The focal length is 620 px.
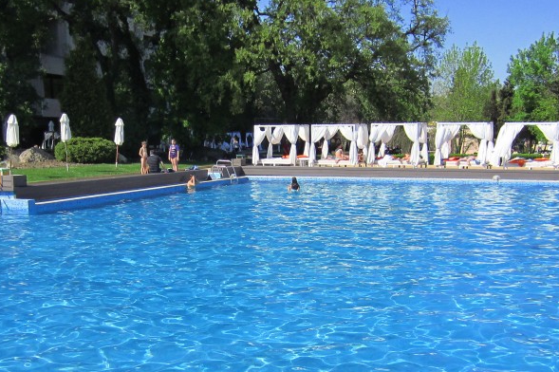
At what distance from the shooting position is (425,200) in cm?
2230

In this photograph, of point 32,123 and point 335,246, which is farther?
point 32,123

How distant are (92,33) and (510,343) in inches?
1355

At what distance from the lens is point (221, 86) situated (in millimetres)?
35495

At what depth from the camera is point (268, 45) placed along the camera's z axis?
119ft

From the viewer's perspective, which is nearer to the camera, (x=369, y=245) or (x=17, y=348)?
(x=17, y=348)

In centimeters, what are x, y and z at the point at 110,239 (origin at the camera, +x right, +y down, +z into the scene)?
(-384, 122, 1413)

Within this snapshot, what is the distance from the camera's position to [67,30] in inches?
1691

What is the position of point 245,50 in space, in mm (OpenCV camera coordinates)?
(-1907, -7500, 35664)

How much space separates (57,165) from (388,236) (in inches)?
760

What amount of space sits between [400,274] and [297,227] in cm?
569

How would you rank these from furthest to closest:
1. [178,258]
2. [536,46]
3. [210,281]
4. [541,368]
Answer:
1. [536,46]
2. [178,258]
3. [210,281]
4. [541,368]

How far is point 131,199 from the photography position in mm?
22404

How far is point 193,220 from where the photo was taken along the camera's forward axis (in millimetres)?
17396

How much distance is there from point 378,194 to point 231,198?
6.01 m

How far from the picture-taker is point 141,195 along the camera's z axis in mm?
23072

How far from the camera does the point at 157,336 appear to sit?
747 cm

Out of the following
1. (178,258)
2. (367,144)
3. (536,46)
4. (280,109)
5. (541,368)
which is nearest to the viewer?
(541,368)

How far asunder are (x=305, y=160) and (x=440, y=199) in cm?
1434

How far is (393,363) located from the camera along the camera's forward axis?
6589 mm

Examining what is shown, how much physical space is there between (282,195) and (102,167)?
8.86m

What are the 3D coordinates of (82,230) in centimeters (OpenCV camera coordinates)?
(-486, 110, 1536)
